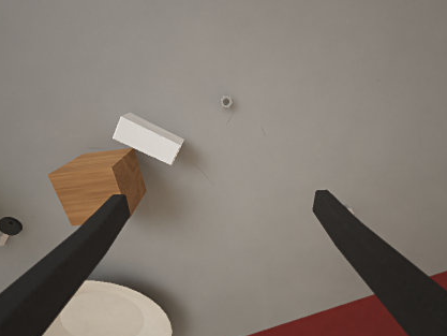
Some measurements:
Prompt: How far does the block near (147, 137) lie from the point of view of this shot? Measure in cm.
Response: approx. 19.1 centimetres

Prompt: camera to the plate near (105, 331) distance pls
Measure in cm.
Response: approx. 31.9 centimetres

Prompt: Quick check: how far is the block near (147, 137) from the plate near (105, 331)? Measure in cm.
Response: approx. 30.2 centimetres

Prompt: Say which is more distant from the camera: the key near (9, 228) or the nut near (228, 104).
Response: the key

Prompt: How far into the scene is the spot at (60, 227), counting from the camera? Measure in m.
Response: approx. 0.253 metres

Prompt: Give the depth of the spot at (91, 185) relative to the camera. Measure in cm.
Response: approx. 17.9 centimetres

